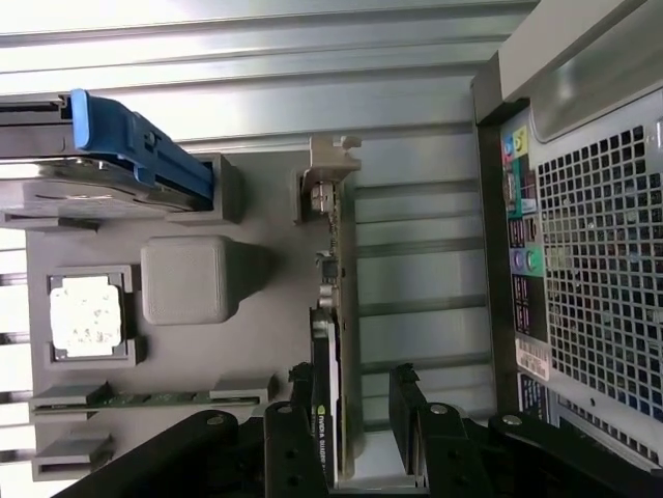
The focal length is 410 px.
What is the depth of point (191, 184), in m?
0.200
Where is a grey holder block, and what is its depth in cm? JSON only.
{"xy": [197, 277], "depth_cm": 12.9}
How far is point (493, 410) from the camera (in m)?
0.276
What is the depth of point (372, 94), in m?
0.276
